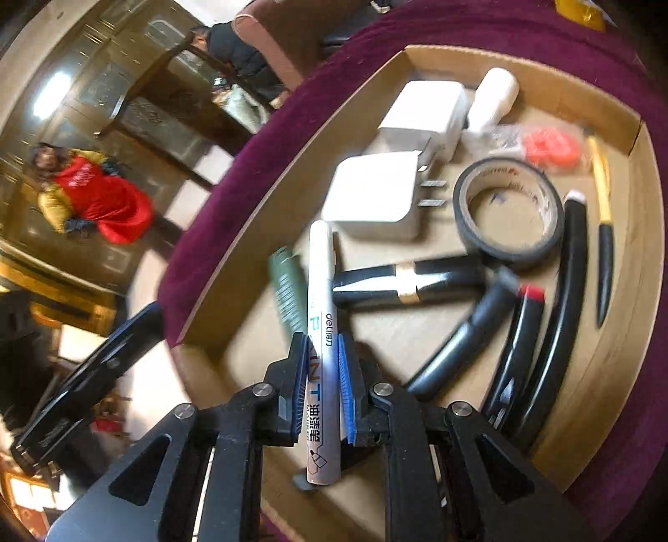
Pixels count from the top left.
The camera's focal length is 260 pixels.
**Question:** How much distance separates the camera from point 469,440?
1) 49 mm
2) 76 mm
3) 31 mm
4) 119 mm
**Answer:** 1

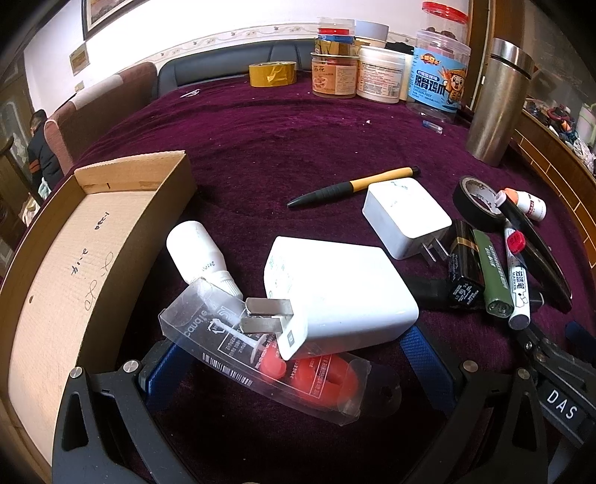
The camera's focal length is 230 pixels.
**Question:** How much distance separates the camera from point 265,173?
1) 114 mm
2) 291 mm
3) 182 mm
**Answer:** 3

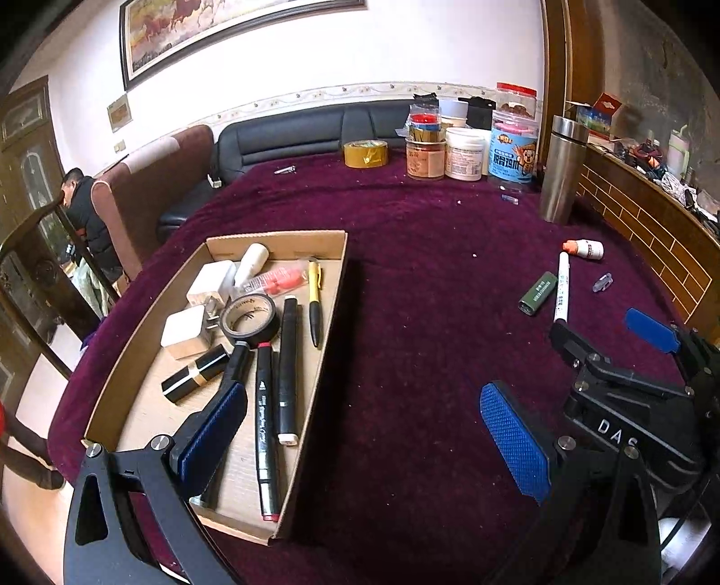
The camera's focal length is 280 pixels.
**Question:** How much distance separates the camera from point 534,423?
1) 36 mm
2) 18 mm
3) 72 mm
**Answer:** 3

